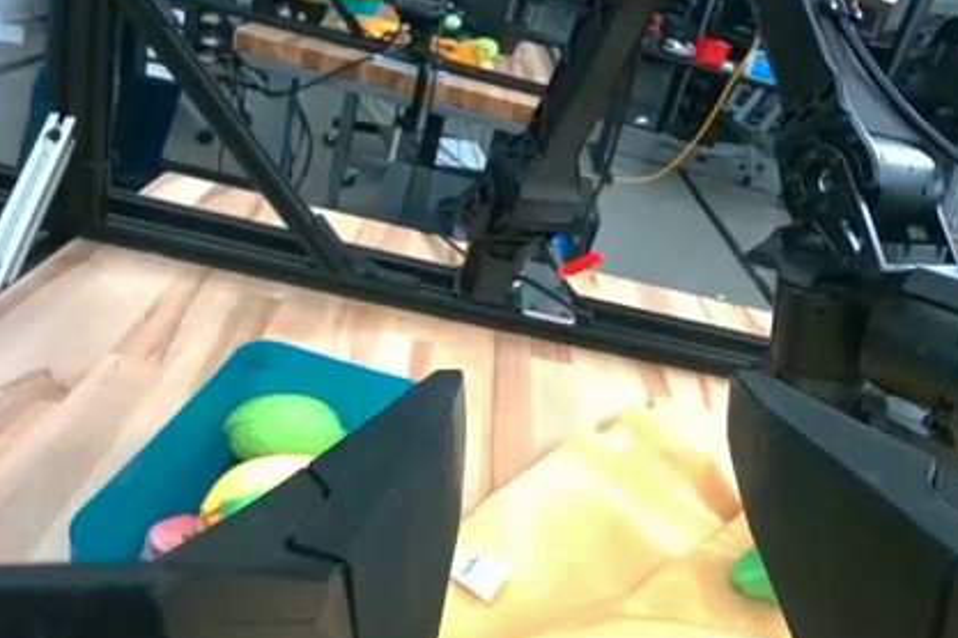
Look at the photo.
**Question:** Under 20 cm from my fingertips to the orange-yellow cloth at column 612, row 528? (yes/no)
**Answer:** no

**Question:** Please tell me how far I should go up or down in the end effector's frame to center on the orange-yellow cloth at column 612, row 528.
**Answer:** down 26.8 cm

